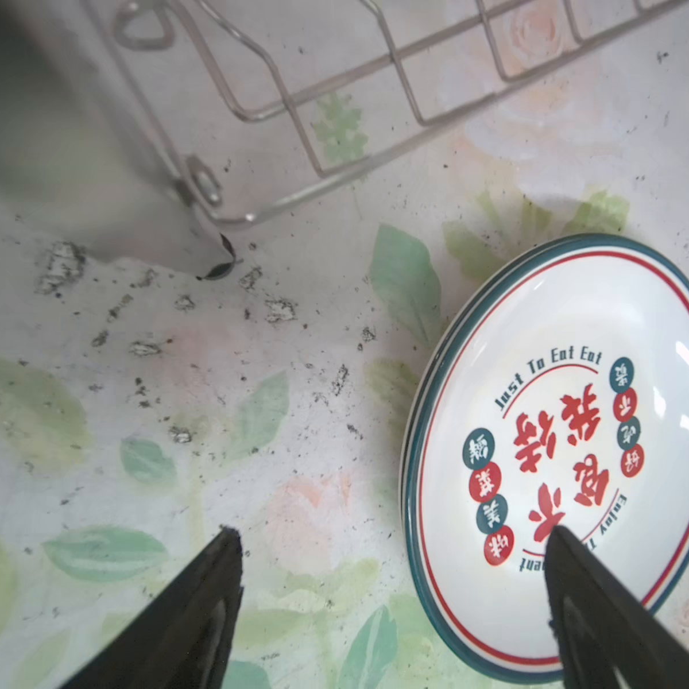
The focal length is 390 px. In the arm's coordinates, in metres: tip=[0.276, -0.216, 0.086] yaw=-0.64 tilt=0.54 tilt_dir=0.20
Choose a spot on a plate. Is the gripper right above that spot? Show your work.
Plate: at (572, 405)
Going straight down, the gripper lands at: (326, 446)
Offset right in the image: about 0.123 m
Offset up in the image: about 0.008 m
Image right, in the arm's axes = (cos(yaw), sin(yaw)) = (cos(-0.64), sin(-0.64)) = (0.802, -0.597)
Image up, in the arm's axes = (-sin(yaw), cos(yaw)) = (0.597, 0.802)
Move = offset right * image right + offset up * image up = 0.123 * (0.802, -0.597) + 0.008 * (0.597, 0.802) = (0.103, -0.067) m
New position = tip + move = (0.276, -0.216) + (0.103, -0.067) = (0.379, -0.283) m
Length of the move = sqrt(0.103^2 + (-0.067)^2) = 0.123 m
Lined up (within 0.02 m)? 0.123 >= 0.02, so no
